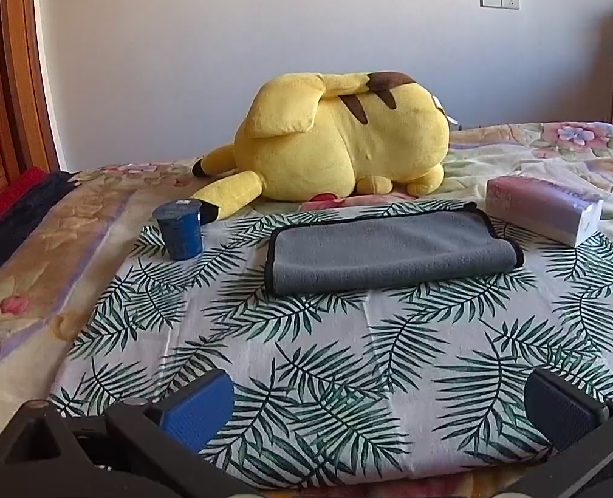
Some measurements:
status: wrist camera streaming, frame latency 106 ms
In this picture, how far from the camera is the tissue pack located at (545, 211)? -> 53.6 cm
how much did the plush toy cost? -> can't tell from a photo
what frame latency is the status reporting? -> 106 ms
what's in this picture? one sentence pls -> A two-jawed gripper faces a leaf-patterned cloth on a floral bed, with a folded grey towel, a small blue cup and a soft tissue pack on or near it and a big yellow plush lying behind.
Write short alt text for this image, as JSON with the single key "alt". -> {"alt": "Robot gripper view of a leaf-print cloth on a bed, with a folded grey towel, a blue cup, a tissue pack and a yellow plush toy"}
